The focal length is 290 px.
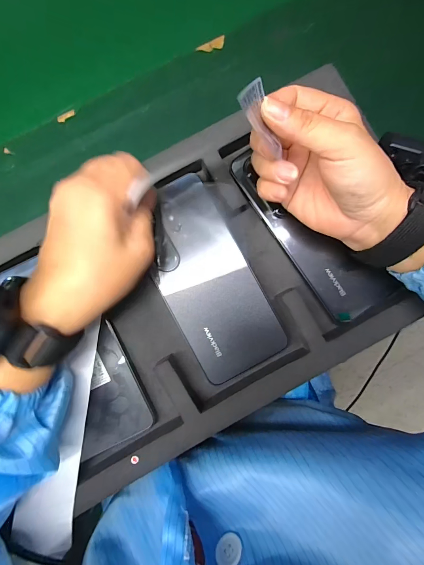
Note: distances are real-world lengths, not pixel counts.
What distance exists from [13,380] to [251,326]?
170 mm

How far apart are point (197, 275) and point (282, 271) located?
0.07m

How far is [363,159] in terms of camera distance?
16.8 cm

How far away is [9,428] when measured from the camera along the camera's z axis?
165 mm

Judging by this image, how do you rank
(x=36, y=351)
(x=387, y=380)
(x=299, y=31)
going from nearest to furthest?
(x=36, y=351) < (x=299, y=31) < (x=387, y=380)

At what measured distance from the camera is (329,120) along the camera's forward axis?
163 mm

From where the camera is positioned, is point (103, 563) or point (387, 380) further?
point (387, 380)

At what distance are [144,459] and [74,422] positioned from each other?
6.1 cm

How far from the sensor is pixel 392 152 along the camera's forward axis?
203 mm

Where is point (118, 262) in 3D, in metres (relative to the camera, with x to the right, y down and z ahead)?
(-0.057, -0.012, 0.176)

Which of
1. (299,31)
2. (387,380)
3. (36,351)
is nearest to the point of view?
(36,351)

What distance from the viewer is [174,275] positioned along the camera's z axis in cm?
24.4

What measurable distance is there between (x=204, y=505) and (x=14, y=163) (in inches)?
15.61

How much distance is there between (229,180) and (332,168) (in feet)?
0.29

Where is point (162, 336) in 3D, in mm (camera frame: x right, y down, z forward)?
(-43, 48, 253)

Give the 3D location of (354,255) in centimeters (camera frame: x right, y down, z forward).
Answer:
(11.5, -2.2, 23.2)

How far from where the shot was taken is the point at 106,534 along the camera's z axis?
227 mm

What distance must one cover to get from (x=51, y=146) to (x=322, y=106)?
11.78 inches

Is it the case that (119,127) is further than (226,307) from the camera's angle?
Yes

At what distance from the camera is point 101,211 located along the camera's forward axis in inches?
6.50

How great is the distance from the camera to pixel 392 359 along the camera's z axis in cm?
104.4

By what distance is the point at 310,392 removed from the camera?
38.5cm

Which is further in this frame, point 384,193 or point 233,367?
point 233,367
